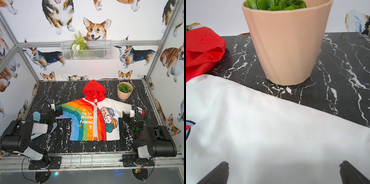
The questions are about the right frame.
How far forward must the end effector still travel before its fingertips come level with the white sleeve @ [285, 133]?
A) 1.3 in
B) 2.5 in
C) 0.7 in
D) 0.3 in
B
